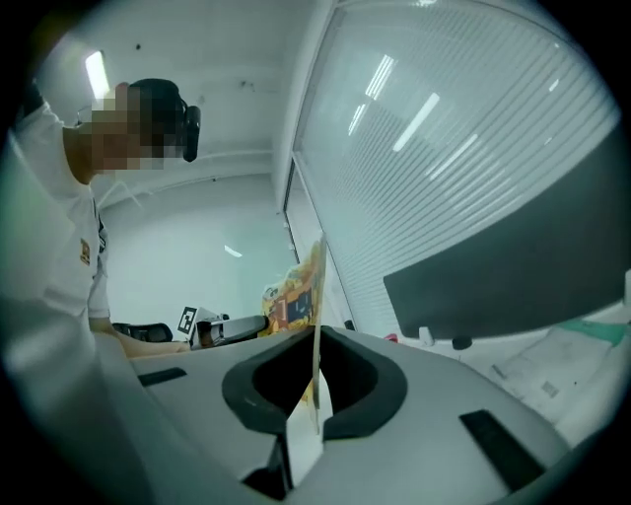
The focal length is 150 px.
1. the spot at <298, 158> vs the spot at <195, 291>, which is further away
spot at <195, 291>
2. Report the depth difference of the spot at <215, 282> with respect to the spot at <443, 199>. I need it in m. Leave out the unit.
1.28
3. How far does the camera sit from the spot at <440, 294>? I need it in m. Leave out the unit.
0.32
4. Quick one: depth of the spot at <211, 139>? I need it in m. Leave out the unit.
1.70
